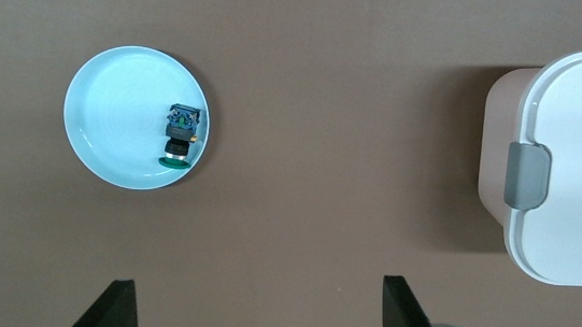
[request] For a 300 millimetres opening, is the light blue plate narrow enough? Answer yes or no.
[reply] yes
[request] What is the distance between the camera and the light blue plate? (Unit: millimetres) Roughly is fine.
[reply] about 536 millimetres
